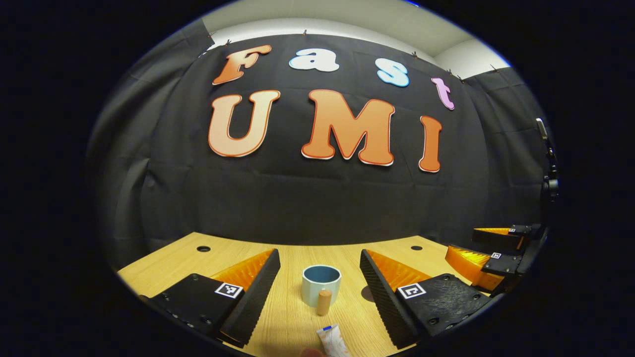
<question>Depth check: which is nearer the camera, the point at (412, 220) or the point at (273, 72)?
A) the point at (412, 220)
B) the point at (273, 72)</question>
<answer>B) the point at (273, 72)</answer>
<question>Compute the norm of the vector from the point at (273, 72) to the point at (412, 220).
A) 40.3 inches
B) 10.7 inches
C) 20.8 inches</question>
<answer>A) 40.3 inches</answer>
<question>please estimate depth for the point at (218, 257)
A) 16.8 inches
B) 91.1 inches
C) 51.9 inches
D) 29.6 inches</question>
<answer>A) 16.8 inches</answer>
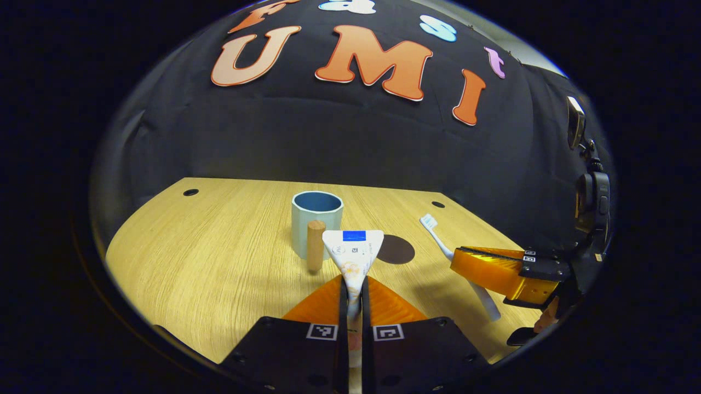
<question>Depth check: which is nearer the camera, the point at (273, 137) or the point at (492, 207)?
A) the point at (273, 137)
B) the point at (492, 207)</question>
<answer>A) the point at (273, 137)</answer>
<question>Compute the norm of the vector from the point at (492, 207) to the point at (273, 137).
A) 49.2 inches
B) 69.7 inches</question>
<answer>A) 49.2 inches</answer>
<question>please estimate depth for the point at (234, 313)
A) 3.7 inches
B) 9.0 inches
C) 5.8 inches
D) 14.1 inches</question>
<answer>C) 5.8 inches</answer>
